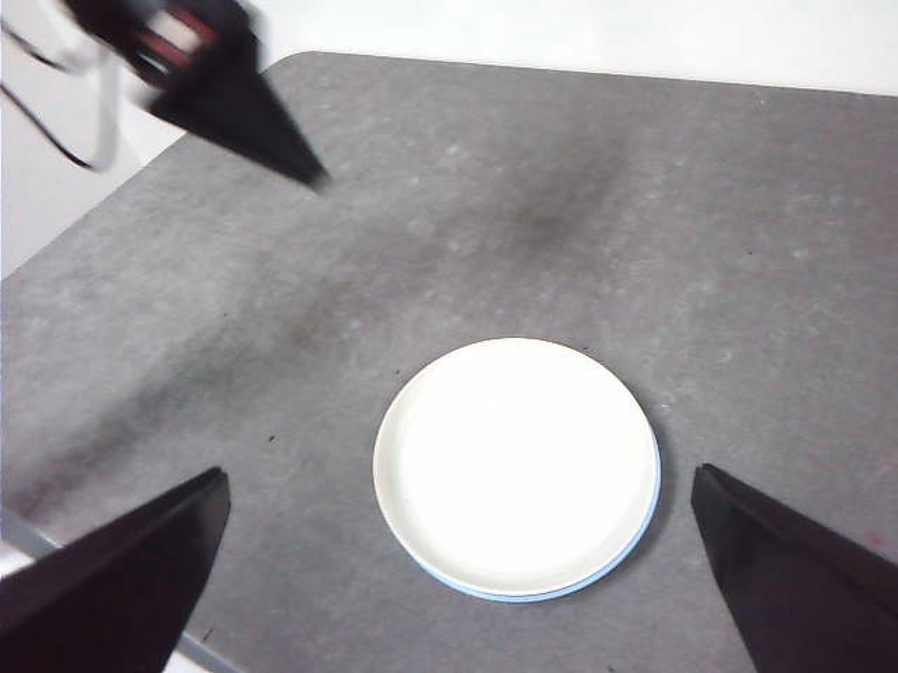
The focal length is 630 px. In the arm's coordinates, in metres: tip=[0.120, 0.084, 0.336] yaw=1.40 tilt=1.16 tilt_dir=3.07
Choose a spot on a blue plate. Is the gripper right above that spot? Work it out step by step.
Blue plate: pixel (625, 554)
Where the gripper would land: below the image
Offset right in the image ~ 0.041 m
Offset up in the image ~ 0.120 m
Image right, in the arm's axes = (cos(yaw), sin(yaw)) = (cos(1.40), sin(1.40)) = (0.170, 0.985)
Image up, in the arm's axes = (-sin(yaw), cos(yaw)) = (-0.985, 0.170)
Move = offset right * image right + offset up * image up = 0.041 * (0.170, 0.985) + 0.120 * (-0.985, 0.170) = (-0.111, 0.061) m
New position = tip + move = (0.120, 0.084) + (-0.111, 0.061) = (0.009, 0.145) m
Length of the move = sqrt((-0.111)**2 + 0.061**2) = 0.127 m
Lined up (within 0.02 m)? 0.127 >= 0.02, so no
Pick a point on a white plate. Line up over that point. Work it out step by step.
White plate: pixel (518, 464)
Where the gripper would land: below the image
Offset right in the image ~ -0.023 m
Offset up in the image ~ 0.201 m
Image right, in the arm's axes = (cos(yaw), sin(yaw)) = (cos(1.40), sin(1.40)) = (0.170, 0.985)
Image up, in the arm's axes = (-sin(yaw), cos(yaw)) = (-0.985, 0.170)
Move = offset right * image right + offset up * image up = -0.023 * (0.170, 0.985) + 0.201 * (-0.985, 0.170) = (-0.202, 0.012) m
New position = tip + move = (0.120, 0.084) + (-0.202, 0.012) = (-0.082, 0.096) m
Length of the move = sqrt((-0.202)**2 + 0.012**2) = 0.202 m
Lined up before the move (within 0.02 m)? 0.202 >= 0.02, so no
